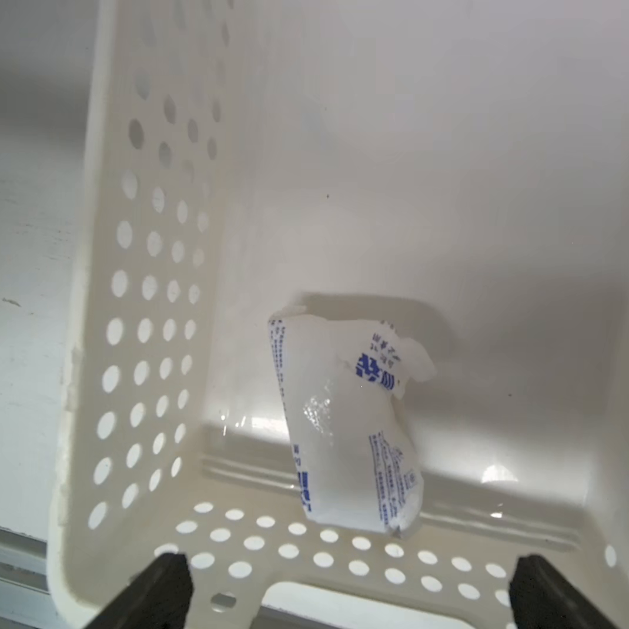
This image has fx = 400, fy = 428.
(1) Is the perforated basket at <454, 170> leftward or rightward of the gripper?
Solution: Right
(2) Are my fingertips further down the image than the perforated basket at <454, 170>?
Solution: Yes
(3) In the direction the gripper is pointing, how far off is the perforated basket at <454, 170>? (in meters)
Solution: About 0.132 m
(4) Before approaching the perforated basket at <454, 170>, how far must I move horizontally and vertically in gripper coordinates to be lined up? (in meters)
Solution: 0.049 m right; 0.076 m up
